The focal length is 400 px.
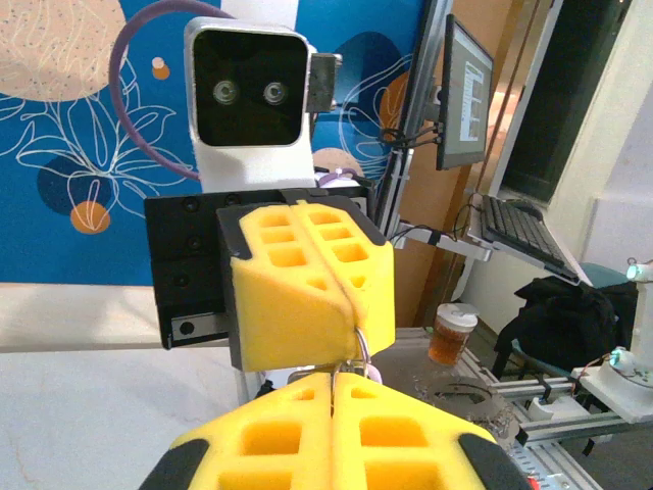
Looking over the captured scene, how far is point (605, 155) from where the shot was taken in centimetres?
205.1

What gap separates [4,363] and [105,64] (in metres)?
0.54

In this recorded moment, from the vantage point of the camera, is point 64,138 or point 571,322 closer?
point 64,138

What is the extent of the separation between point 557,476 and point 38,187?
1017 millimetres

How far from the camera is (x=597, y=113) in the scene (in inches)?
83.14

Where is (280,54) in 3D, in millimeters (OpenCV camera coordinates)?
(-17, -68, 143)

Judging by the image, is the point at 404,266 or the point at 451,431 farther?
the point at 404,266

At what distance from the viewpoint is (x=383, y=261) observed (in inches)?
4.80

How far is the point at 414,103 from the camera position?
30.35 inches

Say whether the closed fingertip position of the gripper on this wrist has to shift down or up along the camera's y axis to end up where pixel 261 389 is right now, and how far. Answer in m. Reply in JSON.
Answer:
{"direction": "down", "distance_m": 0.169}

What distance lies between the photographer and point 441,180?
1.12m

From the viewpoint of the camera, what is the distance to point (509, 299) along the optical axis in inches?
101.03

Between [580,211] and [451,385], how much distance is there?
72.07 inches

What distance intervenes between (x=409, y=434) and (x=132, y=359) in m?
0.81

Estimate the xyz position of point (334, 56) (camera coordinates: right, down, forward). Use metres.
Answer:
(0.003, -0.076, 0.162)

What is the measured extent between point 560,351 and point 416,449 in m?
1.90

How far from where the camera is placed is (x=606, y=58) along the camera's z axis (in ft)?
6.80

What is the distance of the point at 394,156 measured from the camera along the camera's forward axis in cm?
80.7

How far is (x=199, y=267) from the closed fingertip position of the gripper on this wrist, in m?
0.09

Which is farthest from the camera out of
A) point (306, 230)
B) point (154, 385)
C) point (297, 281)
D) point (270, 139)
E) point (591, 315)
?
point (591, 315)

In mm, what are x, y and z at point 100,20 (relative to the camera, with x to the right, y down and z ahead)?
(-340, -335, 596)

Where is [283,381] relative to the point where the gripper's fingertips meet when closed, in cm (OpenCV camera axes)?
(-6.1, 15.0, 44.7)

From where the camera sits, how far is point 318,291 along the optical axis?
0.11 metres

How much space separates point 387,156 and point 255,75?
709 mm

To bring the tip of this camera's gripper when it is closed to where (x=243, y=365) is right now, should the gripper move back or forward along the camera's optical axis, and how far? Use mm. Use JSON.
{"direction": "forward", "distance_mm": 27}

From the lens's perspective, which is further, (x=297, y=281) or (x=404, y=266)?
(x=404, y=266)

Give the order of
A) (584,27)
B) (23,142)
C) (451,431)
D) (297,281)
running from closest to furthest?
1. (451,431)
2. (297,281)
3. (23,142)
4. (584,27)
